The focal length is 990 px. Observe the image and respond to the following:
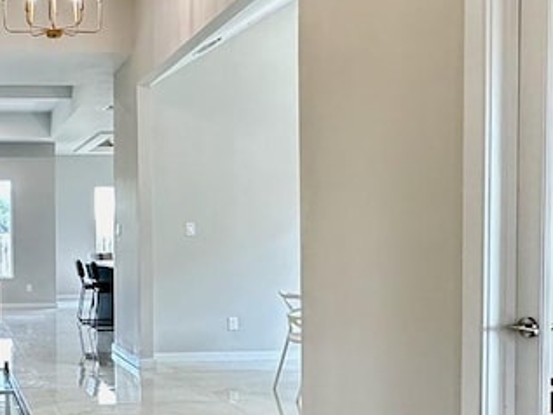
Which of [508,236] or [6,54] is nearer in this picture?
[508,236]

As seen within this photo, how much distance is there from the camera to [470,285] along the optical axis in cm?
309

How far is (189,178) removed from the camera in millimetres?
9273

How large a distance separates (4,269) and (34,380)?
31.9 feet

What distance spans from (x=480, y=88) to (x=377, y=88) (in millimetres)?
809

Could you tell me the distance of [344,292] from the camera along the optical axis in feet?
13.6

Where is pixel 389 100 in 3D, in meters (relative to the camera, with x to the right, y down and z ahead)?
(0.43, -0.40, 3.74)

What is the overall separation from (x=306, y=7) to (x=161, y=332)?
517 cm

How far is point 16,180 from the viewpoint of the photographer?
17.3m

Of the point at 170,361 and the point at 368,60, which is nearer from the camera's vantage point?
the point at 368,60

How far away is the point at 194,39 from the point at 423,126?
12.0 feet

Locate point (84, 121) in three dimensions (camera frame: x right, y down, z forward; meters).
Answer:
(-2.59, -1.16, 13.58)

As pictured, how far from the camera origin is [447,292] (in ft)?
10.8

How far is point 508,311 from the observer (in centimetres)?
301

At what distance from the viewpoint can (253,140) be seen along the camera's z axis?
31.1 feet

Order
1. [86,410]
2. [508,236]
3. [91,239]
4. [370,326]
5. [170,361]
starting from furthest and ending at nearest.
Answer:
1. [91,239]
2. [170,361]
3. [86,410]
4. [370,326]
5. [508,236]

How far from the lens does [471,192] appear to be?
3.10 meters

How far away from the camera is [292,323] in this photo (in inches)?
286

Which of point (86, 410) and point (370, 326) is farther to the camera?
point (86, 410)

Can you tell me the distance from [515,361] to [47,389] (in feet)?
17.5

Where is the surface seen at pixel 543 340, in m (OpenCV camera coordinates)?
(0.80, 0.40, 2.91)

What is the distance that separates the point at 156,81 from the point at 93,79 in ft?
6.27

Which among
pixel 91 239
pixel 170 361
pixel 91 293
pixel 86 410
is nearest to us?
pixel 86 410
